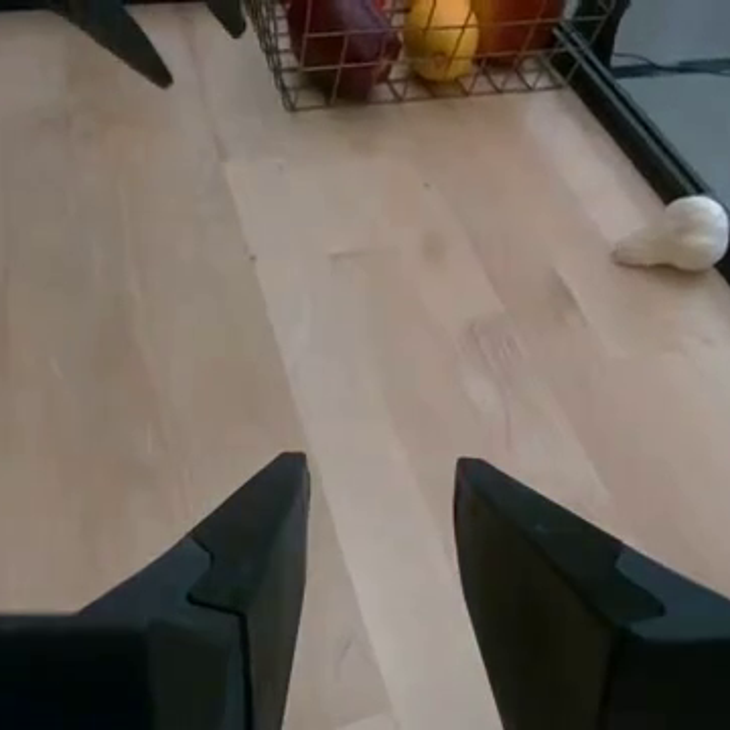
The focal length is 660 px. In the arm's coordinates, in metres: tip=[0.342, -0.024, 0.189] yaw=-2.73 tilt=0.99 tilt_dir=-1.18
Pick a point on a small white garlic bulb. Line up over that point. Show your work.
Small white garlic bulb: at (680, 242)
Going straight down, the gripper lands at: (333, 698)
Error right in the picture ≈ 0.214 m
Error up in the picture ≈ 0.255 m
Picture right, in the arm's axes = (cos(yaw), sin(yaw)) = (cos(-2.73), sin(-2.73)) = (-0.916, -0.400)
Picture up, in the arm's axes = (-sin(yaw), cos(yaw)) = (0.400, -0.916)
Move = error right * picture right + error up * picture up = 0.214 * (-0.916, -0.400) + 0.255 * (0.400, -0.916) = (-0.094, -0.319) m
Target = tip + move = (0.342, -0.024) + (-0.094, -0.319) = (0.248, -0.343) m
Length of the move = sqrt((-0.094)^2 + (-0.319)^2) = 0.333 m
Lined up before moving (within 0.02 m)? 0.333 >= 0.02, so no
